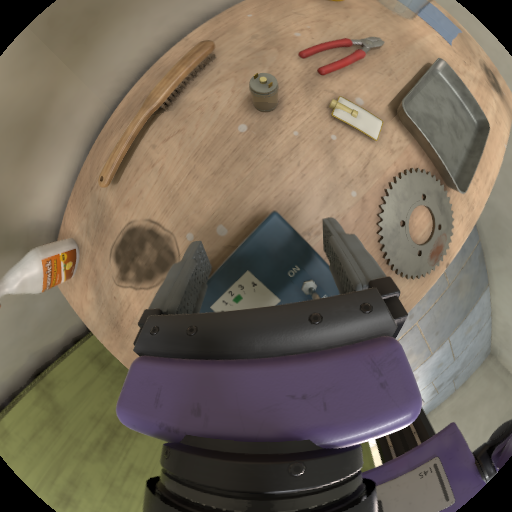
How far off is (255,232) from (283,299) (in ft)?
0.23

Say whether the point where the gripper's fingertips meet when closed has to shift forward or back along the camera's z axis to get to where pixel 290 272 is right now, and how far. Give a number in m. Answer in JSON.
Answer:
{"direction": "forward", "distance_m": 0.029}

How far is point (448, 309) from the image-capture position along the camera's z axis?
3.682 feet

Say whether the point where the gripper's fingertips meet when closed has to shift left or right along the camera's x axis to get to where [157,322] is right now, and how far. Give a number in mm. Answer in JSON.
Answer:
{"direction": "left", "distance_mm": 46}

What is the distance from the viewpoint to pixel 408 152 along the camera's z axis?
0.19 meters

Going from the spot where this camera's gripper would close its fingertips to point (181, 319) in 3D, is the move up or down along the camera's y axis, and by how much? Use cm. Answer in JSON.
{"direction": "down", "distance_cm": 3.4}

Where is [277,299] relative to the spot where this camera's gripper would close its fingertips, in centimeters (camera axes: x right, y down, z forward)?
(1.6, 5.2, 3.7)

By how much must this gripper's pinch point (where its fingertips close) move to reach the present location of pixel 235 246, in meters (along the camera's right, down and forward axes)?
(-0.032, -0.003, 0.100)

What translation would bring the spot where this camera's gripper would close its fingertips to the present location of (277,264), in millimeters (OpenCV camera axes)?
(14, 17, 28)

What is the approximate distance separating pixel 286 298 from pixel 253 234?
0.07 meters

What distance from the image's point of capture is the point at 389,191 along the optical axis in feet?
0.68

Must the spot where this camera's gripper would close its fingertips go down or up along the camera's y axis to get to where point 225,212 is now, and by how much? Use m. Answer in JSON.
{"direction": "up", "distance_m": 0.046}

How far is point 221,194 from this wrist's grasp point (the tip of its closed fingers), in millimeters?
120

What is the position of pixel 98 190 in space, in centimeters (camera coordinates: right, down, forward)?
(-27.6, -11.5, 25.1)

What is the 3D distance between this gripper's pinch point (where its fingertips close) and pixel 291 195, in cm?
10.8

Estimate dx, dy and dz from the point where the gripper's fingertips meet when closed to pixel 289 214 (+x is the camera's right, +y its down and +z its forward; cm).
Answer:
(3.6, -4.2, 8.4)

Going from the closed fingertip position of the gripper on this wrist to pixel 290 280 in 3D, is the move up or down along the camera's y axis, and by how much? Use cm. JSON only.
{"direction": "down", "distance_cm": 3.3}

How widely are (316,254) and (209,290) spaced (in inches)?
4.42

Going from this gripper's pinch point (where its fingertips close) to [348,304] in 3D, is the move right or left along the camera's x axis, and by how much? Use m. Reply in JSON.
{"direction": "right", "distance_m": 0.026}

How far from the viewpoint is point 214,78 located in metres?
0.19
